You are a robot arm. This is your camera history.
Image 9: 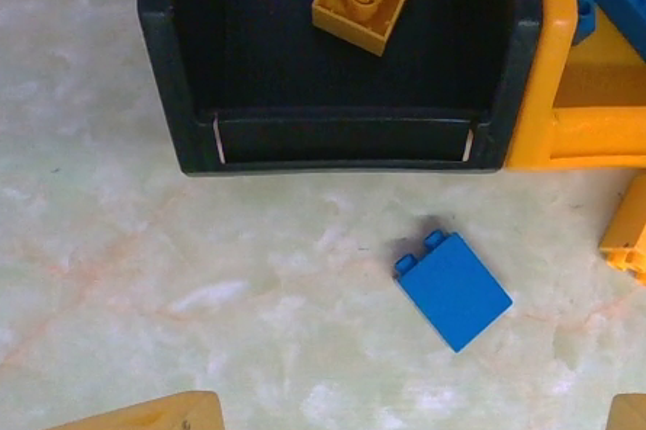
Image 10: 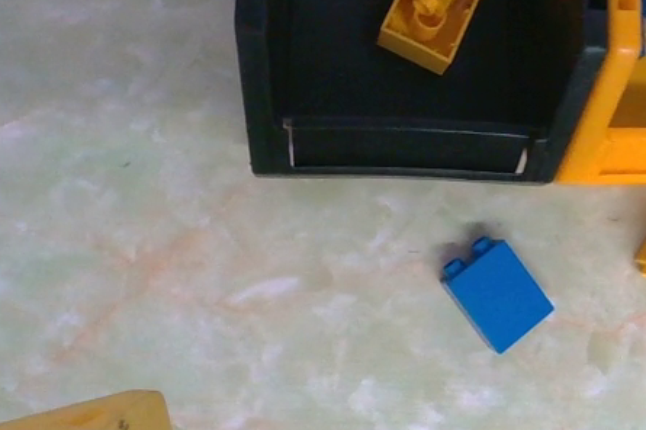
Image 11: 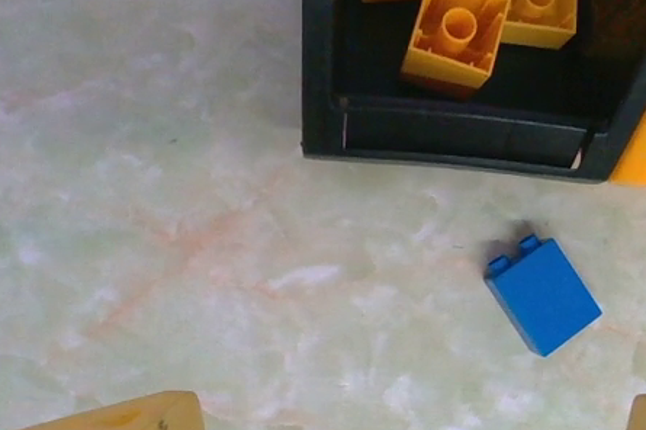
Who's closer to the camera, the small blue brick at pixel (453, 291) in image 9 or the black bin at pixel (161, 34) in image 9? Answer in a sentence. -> The black bin is in front.
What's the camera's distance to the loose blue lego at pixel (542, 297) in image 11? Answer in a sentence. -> It's 23.4cm away.
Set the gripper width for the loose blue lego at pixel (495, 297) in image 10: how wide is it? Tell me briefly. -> Something like 3.3cm.
